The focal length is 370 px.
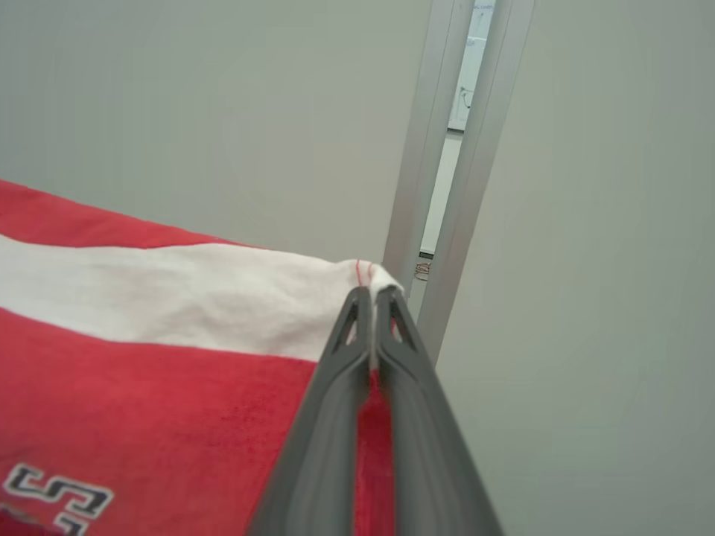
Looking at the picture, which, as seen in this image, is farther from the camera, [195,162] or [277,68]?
[195,162]

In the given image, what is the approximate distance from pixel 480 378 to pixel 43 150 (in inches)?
23.60

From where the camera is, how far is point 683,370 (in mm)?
355

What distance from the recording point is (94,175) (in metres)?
0.44

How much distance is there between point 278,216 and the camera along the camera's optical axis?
41.3 centimetres

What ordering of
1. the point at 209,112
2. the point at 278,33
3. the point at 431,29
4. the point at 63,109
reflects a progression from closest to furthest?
the point at 431,29 → the point at 278,33 → the point at 209,112 → the point at 63,109

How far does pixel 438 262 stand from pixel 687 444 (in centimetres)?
33.1

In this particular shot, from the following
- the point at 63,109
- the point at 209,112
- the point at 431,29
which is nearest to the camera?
the point at 431,29

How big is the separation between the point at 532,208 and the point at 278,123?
270 mm

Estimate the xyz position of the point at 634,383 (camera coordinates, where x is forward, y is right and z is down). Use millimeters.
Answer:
(373, 288, 121)

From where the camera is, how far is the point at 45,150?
44.7 cm

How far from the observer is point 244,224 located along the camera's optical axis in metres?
0.42

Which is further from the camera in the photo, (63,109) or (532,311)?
(63,109)

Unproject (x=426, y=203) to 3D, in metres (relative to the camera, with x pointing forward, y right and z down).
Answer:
(0.371, 0.070, -0.065)

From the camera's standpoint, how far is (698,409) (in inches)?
14.27

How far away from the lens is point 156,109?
0.41m

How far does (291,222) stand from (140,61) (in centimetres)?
24.1

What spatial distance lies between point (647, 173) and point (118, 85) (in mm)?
547

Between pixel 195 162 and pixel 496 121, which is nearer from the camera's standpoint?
pixel 496 121

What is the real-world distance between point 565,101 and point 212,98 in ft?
1.14

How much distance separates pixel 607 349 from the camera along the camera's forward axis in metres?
0.37

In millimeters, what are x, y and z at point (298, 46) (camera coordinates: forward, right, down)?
(357, -58, -218)

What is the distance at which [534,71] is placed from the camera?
312 mm
